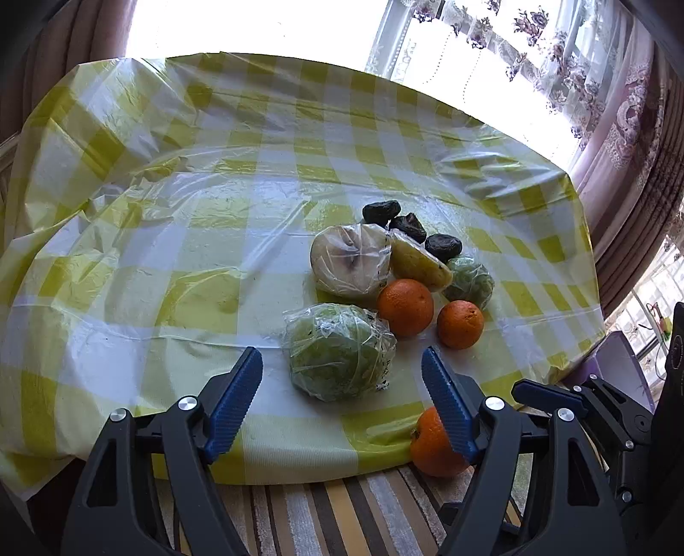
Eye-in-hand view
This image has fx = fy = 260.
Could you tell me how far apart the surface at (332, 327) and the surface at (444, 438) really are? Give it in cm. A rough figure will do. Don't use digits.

eight centimetres

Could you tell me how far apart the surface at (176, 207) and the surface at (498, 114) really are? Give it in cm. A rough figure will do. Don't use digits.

ninety-one centimetres

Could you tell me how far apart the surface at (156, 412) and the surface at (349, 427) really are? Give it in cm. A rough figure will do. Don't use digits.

eleven centimetres

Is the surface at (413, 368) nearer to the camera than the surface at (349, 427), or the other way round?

the surface at (349, 427)

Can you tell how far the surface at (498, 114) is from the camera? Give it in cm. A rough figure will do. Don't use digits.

sixty-one centimetres

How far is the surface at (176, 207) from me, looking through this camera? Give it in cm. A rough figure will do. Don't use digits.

twenty-two centimetres

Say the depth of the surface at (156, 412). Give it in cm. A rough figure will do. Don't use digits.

nine centimetres

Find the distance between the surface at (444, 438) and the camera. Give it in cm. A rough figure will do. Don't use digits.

eleven centimetres

